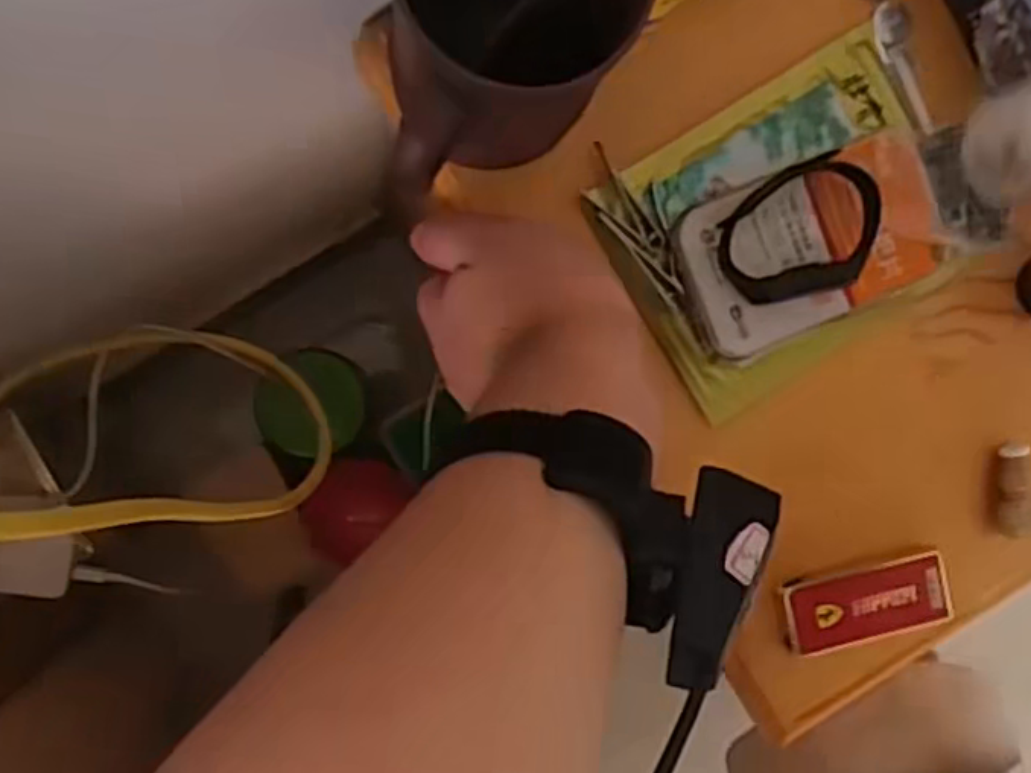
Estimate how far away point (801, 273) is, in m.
0.386
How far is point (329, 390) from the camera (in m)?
0.705
